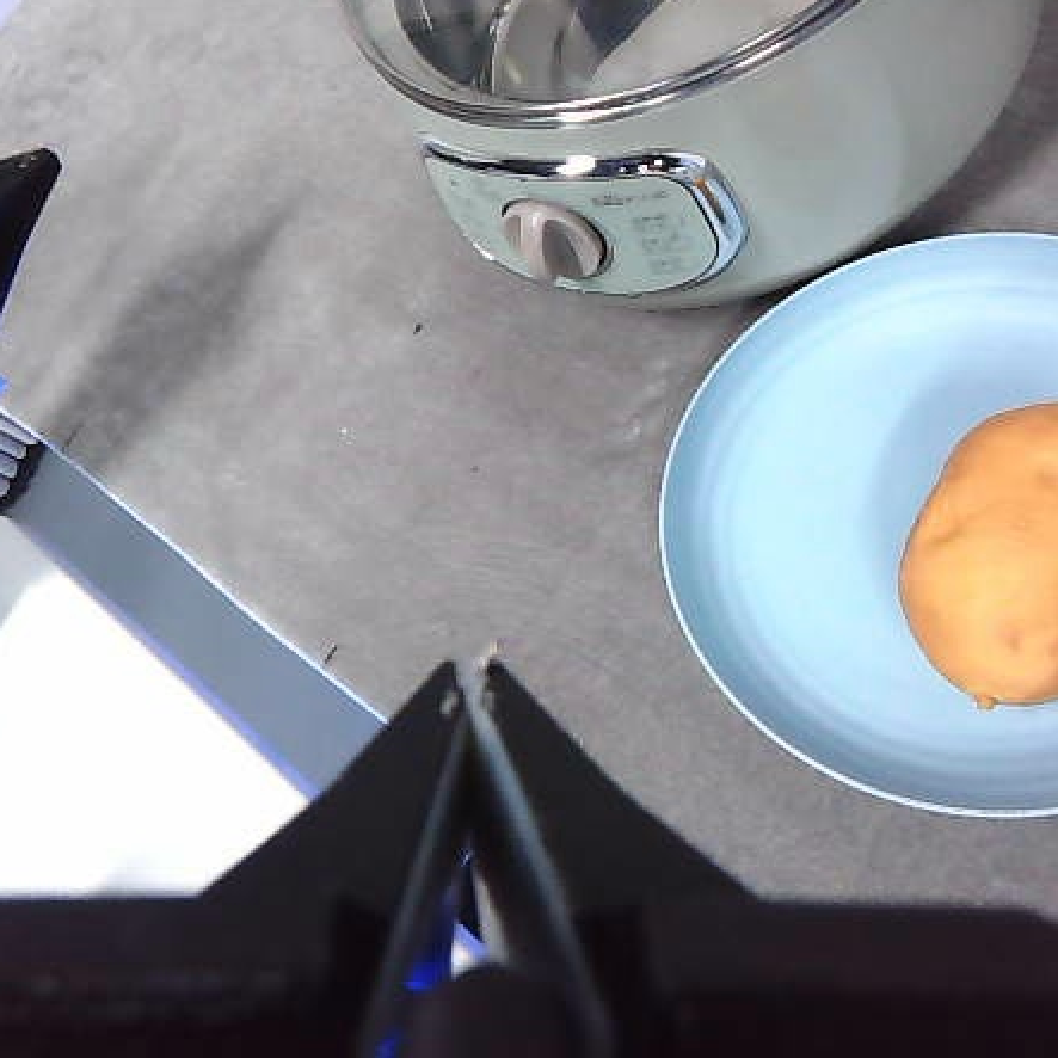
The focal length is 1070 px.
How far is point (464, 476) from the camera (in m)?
0.469
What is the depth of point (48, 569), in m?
0.551
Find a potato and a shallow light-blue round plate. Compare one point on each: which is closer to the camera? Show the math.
Potato: pixel (1020, 555), depth ≈ 30.7 cm
Shallow light-blue round plate: pixel (815, 438), depth ≈ 40.4 cm
Compare the depths: 30.7 < 40.4
Answer: potato
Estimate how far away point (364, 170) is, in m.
0.564
